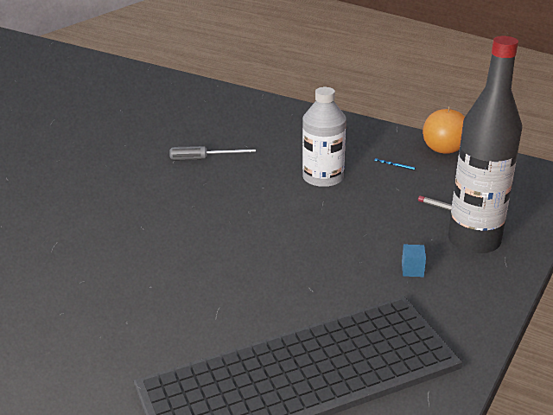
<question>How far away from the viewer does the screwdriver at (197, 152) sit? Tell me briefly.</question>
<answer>Somewhere near 129.9 cm.</answer>
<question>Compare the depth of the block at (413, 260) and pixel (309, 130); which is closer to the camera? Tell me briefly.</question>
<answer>The closer one is the block at (413, 260).</answer>
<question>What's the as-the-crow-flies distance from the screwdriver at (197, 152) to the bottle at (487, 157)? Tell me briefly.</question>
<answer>Straight line: 51.2 cm.</answer>
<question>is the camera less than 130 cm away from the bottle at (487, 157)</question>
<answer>Yes.</answer>
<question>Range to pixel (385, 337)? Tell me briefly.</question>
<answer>It's about 91.6 cm away.</answer>
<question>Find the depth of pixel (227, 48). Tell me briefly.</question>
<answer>358.4 cm or so.</answer>
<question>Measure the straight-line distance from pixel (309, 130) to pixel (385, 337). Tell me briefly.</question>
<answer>The distance is about 39.6 cm.</answer>
